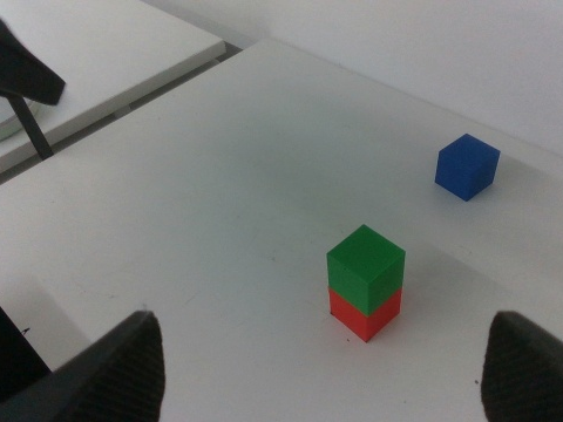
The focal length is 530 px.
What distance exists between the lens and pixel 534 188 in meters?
0.64

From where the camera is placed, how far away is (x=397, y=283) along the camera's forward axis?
47.8 cm

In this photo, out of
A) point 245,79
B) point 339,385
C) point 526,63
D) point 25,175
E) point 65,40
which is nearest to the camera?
point 339,385

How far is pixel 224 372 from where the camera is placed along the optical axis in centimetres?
50.0

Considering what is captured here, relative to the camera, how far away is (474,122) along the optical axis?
0.74 meters

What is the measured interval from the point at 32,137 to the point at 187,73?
0.32 meters

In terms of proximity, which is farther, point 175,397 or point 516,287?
point 516,287

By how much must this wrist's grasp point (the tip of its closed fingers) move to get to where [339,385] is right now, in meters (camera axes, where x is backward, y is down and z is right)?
(-0.363, 0.126, 0.044)

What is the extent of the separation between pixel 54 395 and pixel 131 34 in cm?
104.1

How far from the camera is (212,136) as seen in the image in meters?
0.77

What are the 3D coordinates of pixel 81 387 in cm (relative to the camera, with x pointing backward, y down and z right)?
(-8.3, 2.7, -3.1)

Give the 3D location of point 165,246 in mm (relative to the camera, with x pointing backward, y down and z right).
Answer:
(-620, 42, -135)

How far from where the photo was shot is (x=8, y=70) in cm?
36.5

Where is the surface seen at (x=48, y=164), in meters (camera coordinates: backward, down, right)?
(-0.748, -0.065, -0.326)

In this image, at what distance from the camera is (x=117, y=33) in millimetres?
1031

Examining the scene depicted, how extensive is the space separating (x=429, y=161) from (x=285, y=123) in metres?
0.22

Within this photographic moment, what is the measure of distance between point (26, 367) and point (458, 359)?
417 mm

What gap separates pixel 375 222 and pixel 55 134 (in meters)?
0.52

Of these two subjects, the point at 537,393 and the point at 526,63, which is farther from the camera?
the point at 526,63

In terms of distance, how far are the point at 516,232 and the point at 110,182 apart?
0.51 meters

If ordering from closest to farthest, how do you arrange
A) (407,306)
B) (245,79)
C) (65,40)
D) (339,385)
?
(339,385), (407,306), (245,79), (65,40)

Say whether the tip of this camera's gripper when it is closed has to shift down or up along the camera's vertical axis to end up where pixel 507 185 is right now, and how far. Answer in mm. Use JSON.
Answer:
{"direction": "up", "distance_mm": 64}

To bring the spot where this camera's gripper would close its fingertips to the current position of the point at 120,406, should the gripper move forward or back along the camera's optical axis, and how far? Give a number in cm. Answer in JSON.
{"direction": "back", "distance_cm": 2.4}

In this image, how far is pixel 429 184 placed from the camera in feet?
2.17

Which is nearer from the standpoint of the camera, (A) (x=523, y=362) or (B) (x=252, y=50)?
(A) (x=523, y=362)

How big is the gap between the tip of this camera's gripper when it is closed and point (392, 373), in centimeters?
39.7

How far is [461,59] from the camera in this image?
0.70m
